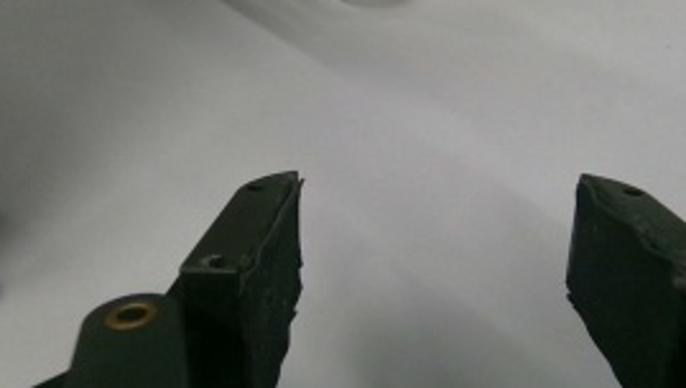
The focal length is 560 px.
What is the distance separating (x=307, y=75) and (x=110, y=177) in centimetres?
6.8

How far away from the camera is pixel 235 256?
0.071 meters

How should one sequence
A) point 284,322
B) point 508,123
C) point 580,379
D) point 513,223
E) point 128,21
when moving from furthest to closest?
point 128,21, point 508,123, point 513,223, point 580,379, point 284,322

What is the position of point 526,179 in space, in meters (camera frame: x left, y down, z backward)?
(-0.052, -0.004, -0.152)

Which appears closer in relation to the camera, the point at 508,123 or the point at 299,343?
the point at 299,343

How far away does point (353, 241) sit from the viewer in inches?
5.74

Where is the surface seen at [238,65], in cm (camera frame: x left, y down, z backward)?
(3.5, -4.4, -19.1)

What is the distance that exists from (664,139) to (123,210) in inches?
6.18

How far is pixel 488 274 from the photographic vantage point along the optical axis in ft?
0.448

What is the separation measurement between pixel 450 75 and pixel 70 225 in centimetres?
12.2

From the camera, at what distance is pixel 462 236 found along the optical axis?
0.144m

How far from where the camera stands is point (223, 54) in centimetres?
19.4

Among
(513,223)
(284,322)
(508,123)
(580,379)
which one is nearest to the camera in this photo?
(284,322)

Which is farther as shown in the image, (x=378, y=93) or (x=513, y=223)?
(x=378, y=93)

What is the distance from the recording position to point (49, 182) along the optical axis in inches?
6.58

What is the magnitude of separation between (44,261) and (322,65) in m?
0.101

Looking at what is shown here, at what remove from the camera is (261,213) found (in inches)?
3.27

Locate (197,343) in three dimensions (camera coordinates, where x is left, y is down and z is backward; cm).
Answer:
(1.8, 1.8, -7.1)

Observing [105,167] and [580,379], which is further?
[105,167]

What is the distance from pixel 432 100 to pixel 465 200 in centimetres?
3.9

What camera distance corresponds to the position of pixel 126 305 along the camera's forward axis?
69mm

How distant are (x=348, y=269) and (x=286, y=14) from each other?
0.108 m

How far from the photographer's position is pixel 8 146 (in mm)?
177
